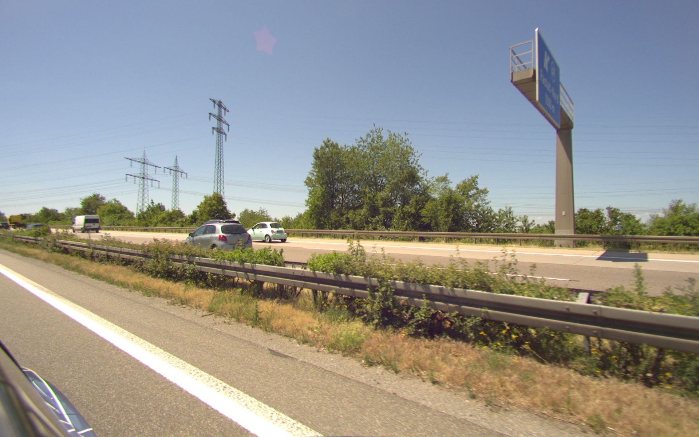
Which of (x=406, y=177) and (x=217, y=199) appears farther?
(x=217, y=199)

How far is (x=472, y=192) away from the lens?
28481mm

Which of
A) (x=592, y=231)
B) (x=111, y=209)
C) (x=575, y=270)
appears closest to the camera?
(x=575, y=270)

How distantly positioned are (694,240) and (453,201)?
13.7 meters

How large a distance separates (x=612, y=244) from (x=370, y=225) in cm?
1731

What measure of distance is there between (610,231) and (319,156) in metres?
23.6

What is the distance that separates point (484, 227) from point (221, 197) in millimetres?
36367

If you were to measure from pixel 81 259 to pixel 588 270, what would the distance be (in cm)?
1782

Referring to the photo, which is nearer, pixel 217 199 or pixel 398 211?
pixel 398 211

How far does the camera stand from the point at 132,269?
1095 cm

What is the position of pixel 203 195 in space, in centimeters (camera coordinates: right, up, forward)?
(-2032, 302, 5250)

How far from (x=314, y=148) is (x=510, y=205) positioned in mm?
17768

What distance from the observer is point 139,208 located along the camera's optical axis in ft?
216

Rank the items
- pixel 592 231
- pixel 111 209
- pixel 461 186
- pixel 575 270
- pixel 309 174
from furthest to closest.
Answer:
1. pixel 111 209
2. pixel 309 174
3. pixel 461 186
4. pixel 592 231
5. pixel 575 270

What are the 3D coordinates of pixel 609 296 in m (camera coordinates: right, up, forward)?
(2.82, -0.82, 3.86)

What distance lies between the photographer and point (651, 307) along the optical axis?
3.11 m

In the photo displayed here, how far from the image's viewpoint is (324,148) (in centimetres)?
3444

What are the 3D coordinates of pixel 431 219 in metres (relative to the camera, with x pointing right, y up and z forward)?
(7.04, -0.13, 29.12)

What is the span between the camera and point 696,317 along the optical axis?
2.86m

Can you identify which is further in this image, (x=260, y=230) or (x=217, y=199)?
(x=217, y=199)

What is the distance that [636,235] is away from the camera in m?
17.4

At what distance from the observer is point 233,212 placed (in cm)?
5341

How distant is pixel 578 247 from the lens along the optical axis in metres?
18.7
